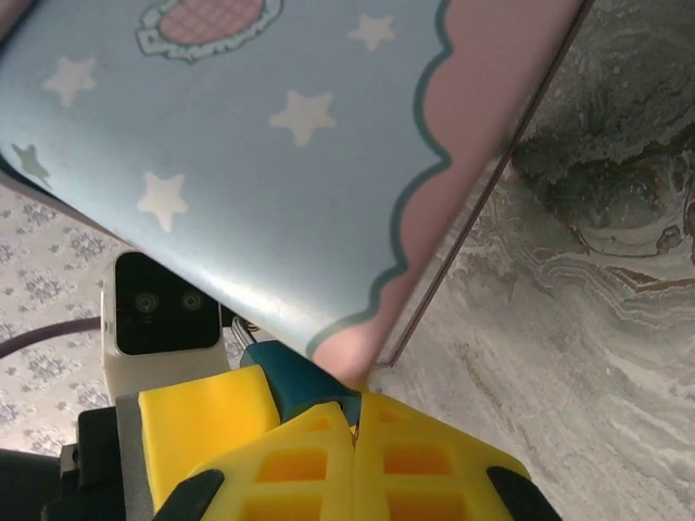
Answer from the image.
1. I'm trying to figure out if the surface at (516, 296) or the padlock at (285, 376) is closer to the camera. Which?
padlock at (285, 376)
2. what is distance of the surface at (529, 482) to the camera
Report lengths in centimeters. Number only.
6.0
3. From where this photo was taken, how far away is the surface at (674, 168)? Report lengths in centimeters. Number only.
12.5
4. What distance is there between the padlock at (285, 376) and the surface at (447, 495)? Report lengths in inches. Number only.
1.9
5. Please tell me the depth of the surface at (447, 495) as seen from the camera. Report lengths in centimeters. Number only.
5.9
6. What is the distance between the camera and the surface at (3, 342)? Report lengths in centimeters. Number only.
58.4
